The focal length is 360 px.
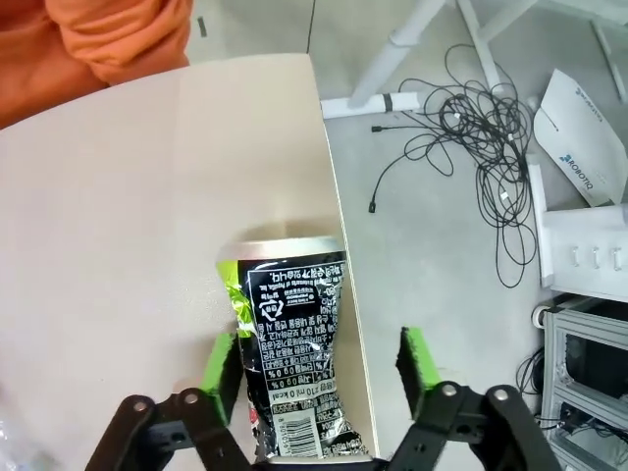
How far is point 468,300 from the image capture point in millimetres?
1102

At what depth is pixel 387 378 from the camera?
1058 mm

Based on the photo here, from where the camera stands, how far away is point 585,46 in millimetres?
1229

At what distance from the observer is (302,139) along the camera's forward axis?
17.2 centimetres

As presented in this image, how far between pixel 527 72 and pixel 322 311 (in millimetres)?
1543

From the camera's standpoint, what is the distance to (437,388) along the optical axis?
0.324 ft

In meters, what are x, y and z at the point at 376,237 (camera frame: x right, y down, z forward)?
(0.189, -0.013, 1.059)

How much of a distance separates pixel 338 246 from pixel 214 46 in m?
1.111

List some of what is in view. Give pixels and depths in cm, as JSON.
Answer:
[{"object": "black can", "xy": [291, 358], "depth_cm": 12.4}]

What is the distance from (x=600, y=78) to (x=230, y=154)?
2015mm

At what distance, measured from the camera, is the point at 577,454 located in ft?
2.806

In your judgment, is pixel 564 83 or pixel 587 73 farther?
pixel 587 73

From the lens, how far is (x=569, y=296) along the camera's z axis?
1142 mm

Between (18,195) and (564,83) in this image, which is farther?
(564,83)

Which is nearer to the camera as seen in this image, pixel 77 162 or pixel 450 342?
pixel 77 162

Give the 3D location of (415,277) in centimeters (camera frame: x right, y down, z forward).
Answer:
(31.9, 10.9, 107.5)

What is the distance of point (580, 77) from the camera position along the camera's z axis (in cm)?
121.1

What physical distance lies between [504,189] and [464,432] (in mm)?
1240
